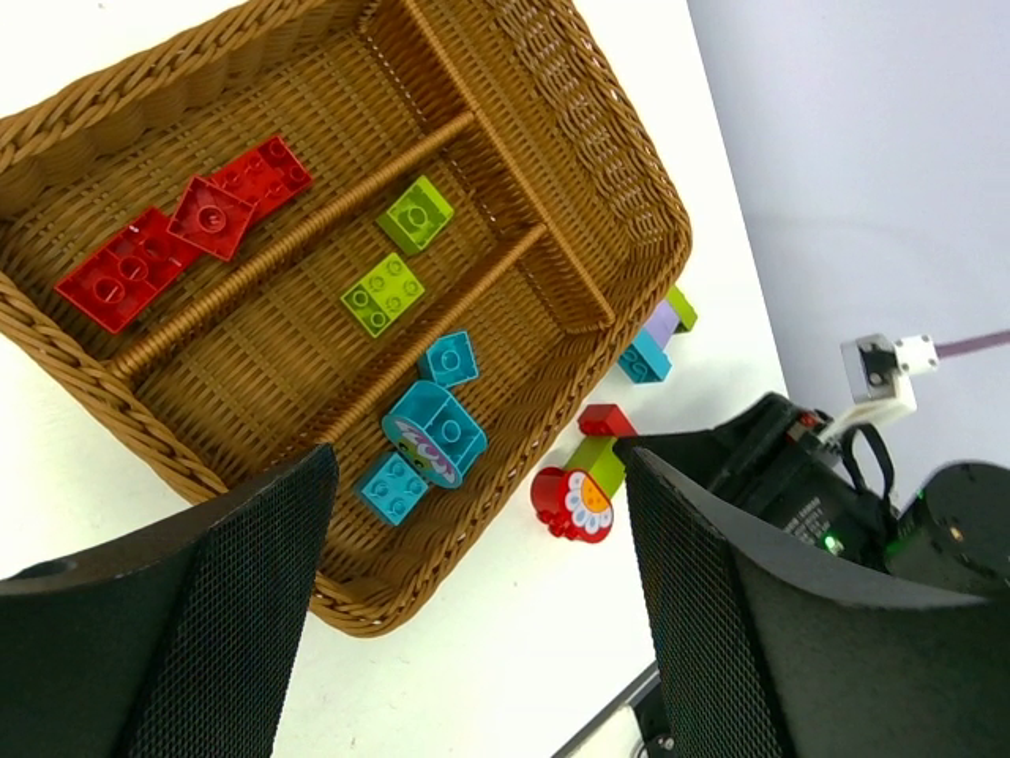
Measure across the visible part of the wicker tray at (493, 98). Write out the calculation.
True size ≈ 29.8 cm
Edge pixels: (150, 50), (568, 419)
Size in pixels = √((568 − 150)² + (419 − 50)²) = 558 px
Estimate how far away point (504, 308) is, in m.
0.451
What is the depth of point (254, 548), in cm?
10.3
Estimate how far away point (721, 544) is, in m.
0.087
